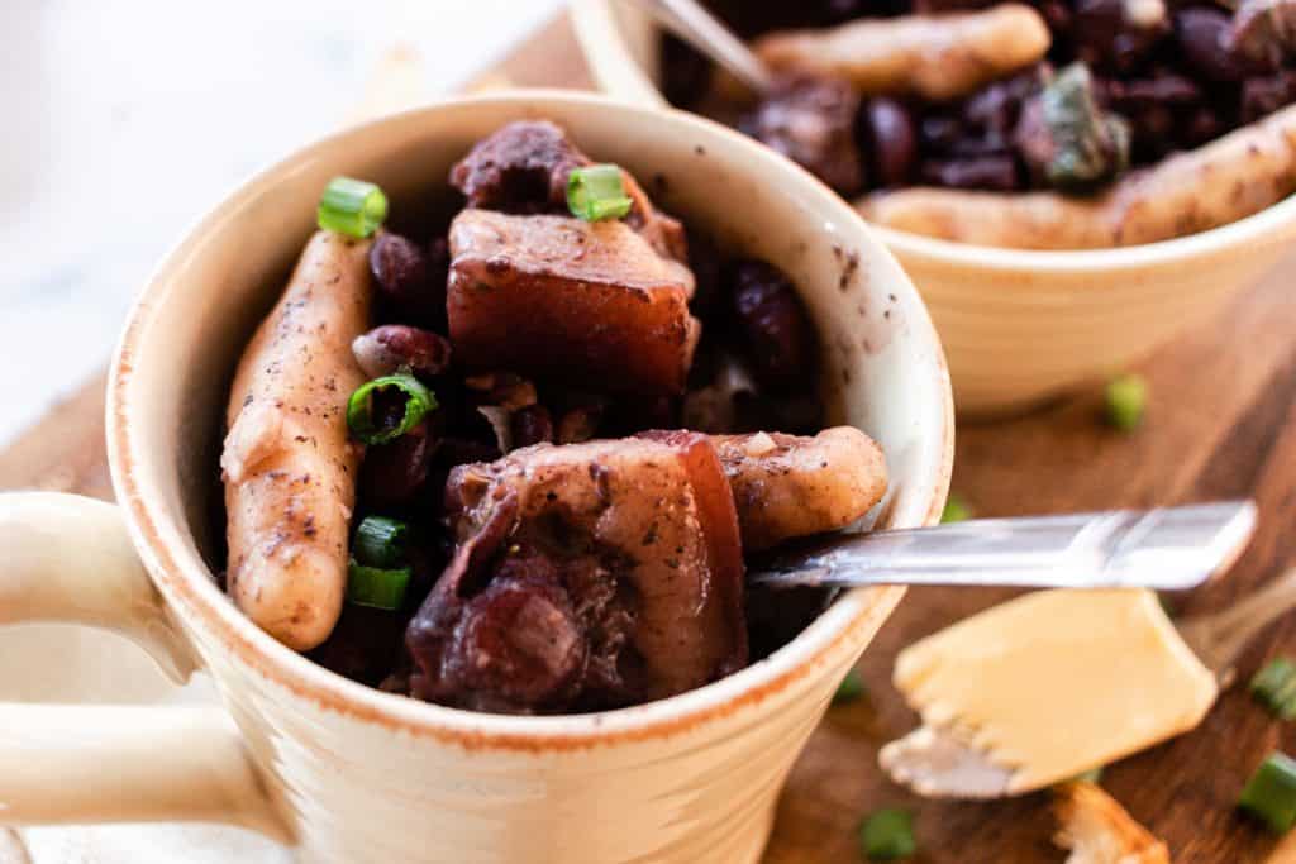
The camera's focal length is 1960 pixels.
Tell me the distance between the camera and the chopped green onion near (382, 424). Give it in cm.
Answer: 25.7 centimeters.
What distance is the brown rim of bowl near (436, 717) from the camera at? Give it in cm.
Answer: 21.8 centimeters.
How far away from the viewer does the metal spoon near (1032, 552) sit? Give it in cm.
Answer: 22.3 centimeters.
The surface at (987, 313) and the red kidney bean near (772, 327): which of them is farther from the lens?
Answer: The surface at (987, 313).
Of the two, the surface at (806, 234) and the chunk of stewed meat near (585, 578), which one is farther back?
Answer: The surface at (806, 234).
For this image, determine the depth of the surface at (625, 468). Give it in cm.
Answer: 23.9 centimeters.
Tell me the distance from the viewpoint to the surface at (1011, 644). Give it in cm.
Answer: 31.0 centimeters.
